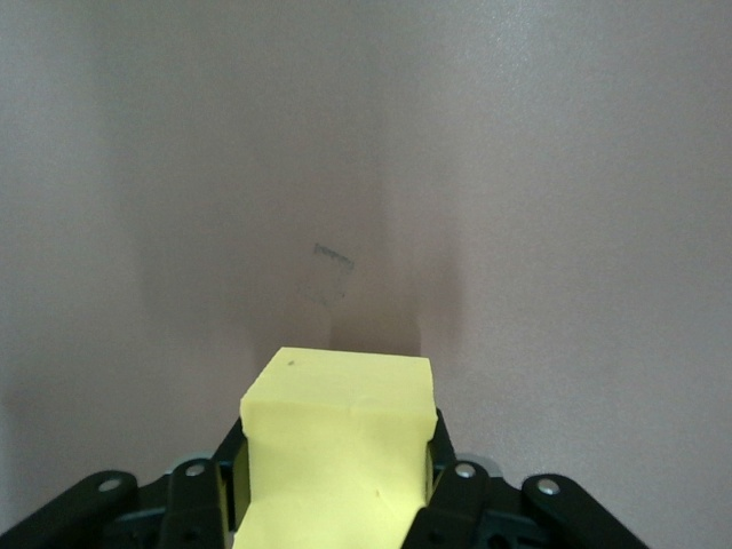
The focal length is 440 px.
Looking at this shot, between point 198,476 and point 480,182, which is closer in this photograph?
point 198,476

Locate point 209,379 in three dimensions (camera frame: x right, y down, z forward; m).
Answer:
(-0.076, 0.048, 0.211)

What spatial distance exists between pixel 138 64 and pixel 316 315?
5.75 inches

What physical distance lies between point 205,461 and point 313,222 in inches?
4.47

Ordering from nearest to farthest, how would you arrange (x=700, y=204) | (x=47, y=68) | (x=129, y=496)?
(x=129, y=496) → (x=700, y=204) → (x=47, y=68)

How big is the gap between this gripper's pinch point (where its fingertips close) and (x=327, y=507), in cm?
2.8

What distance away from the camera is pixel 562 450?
193 millimetres

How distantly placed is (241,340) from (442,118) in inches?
5.35

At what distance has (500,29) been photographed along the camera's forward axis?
188mm

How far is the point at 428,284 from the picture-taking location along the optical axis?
197mm

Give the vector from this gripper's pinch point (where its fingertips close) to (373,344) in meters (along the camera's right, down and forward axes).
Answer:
(0.012, -0.033, 0.037)

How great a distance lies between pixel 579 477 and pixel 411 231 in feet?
0.43

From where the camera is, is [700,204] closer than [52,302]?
Yes

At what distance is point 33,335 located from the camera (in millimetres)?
222

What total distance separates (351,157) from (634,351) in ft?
0.49

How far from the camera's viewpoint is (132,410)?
217mm

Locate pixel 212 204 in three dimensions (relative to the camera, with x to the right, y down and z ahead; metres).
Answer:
(-0.074, -0.035, 0.207)

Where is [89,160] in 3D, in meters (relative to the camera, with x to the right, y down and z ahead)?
(-0.136, -0.058, 0.214)

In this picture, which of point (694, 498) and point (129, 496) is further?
point (694, 498)

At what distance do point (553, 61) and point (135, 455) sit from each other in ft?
0.87

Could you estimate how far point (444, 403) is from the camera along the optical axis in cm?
19.8

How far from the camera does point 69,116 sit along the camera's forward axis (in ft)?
0.70

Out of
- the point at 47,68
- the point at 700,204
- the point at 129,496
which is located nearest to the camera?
the point at 129,496

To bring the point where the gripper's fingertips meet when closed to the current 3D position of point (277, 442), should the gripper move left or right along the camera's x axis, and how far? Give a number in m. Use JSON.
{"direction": "left", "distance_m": 0.018}

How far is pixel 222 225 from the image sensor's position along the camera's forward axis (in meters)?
0.21

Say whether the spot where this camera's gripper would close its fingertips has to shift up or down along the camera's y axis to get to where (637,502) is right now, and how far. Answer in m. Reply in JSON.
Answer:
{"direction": "down", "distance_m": 0.034}

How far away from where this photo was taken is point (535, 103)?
0.19 metres
